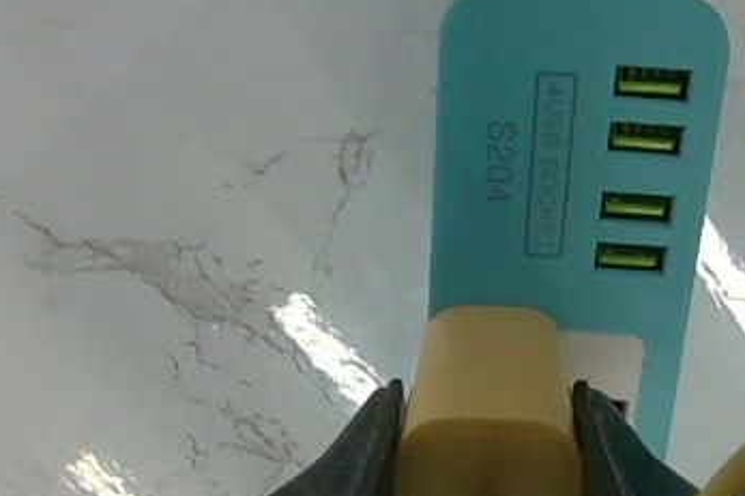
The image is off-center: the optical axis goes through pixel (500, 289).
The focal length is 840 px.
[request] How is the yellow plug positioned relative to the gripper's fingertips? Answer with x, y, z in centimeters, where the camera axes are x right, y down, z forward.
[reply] [0.0, 0.2, -2.9]
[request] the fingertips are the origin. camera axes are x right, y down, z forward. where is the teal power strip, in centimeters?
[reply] [1.5, -5.5, -0.5]
